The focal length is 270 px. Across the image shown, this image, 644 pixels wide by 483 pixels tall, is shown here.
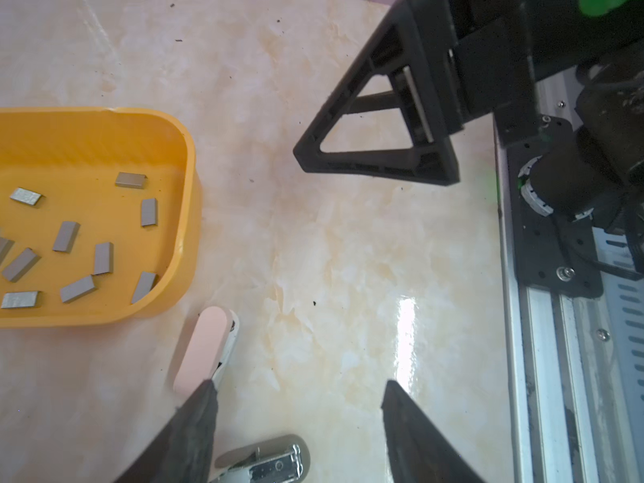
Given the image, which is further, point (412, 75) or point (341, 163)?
point (341, 163)

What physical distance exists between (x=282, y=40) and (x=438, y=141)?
341mm

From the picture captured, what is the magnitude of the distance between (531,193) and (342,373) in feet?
0.812

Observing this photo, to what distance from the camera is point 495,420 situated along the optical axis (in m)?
0.230

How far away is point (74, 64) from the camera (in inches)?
12.09

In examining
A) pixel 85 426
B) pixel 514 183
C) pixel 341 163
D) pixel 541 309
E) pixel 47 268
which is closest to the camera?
pixel 341 163

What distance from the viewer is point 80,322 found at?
0.156 meters

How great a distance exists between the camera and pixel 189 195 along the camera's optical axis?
192 millimetres

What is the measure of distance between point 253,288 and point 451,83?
0.201 m

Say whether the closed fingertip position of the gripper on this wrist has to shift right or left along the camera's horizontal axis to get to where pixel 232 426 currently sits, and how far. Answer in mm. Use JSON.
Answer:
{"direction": "left", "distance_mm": 60}

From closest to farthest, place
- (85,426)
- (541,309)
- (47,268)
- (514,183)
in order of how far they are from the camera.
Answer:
(85,426) < (47,268) < (541,309) < (514,183)

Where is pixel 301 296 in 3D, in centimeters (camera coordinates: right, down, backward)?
(-2.0, 4.7, -24.4)

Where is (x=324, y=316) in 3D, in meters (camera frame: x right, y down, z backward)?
(0.001, 0.063, -0.240)

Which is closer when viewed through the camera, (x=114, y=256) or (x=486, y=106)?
(x=486, y=106)

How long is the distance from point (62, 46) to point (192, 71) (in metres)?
0.175

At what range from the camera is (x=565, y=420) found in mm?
237

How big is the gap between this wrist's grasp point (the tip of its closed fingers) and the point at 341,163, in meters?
0.102

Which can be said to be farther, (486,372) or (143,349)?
(486,372)

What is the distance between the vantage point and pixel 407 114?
112mm

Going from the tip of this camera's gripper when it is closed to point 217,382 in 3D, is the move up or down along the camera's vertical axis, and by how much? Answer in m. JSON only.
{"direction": "down", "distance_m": 0.052}

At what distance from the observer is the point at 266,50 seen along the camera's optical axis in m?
0.346

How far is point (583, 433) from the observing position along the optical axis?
0.234 meters

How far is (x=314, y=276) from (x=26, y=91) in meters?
0.395

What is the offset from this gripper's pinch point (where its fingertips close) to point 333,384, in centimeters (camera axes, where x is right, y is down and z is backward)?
(1.7, 5.8, -12.9)

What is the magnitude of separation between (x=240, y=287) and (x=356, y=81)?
0.185m

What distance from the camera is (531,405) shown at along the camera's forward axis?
238mm

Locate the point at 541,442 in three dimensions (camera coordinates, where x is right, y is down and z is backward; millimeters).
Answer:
(171, 148, -229)
